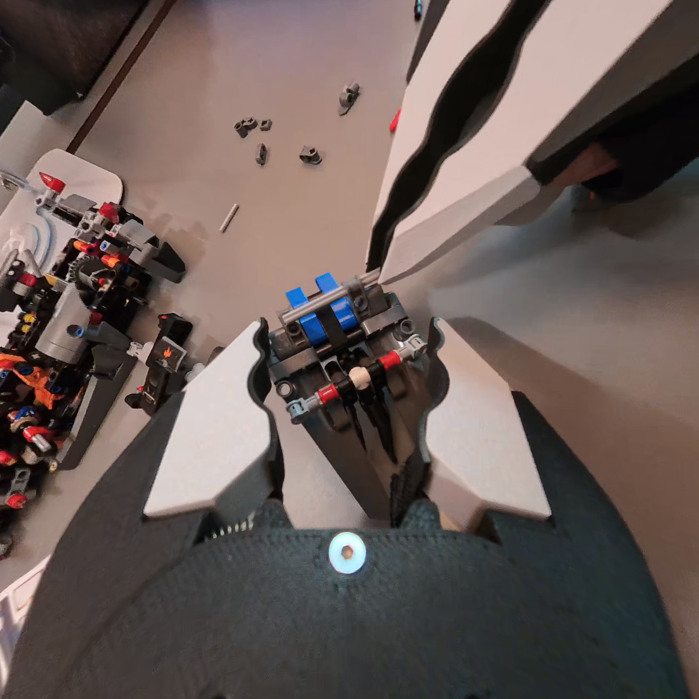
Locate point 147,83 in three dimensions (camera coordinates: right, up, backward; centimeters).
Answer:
(-20.9, 27.6, -30.3)

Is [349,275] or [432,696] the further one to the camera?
[349,275]

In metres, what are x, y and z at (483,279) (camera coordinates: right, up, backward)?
(0.072, 0.038, -0.159)

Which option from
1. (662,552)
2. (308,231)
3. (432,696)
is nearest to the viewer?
(432,696)

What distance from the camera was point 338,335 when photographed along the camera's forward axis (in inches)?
5.35

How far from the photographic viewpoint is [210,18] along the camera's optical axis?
295 millimetres

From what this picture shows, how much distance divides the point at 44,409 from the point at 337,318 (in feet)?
0.79

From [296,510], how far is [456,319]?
0.14 m

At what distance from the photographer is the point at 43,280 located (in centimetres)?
20.2

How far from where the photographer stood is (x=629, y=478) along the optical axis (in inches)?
4.82

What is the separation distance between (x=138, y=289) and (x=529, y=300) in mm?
264

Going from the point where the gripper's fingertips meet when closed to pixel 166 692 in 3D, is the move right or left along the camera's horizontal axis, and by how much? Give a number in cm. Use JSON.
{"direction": "left", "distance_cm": 2.3}

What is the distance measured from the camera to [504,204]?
89mm

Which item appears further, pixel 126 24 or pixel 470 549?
pixel 126 24

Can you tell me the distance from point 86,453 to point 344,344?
21.7cm

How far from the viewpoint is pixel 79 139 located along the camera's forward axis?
318 millimetres

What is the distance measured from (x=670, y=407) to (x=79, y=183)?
473 millimetres

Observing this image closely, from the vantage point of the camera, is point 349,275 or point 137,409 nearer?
point 349,275

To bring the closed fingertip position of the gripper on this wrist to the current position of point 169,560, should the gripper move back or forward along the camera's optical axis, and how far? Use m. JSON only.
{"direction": "back", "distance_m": 0.100}

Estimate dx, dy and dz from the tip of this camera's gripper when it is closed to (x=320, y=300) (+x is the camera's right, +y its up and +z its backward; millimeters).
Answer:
(-13, 7, 17)

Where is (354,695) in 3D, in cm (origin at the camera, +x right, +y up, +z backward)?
(0.1, -4.3, -3.6)

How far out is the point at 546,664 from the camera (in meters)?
0.04

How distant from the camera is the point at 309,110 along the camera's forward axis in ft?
0.74

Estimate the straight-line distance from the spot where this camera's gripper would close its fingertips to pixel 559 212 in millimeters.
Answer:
124

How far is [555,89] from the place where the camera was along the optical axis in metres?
0.07

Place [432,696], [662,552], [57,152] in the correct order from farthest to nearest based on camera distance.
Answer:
[57,152] > [662,552] > [432,696]

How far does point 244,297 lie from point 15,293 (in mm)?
177
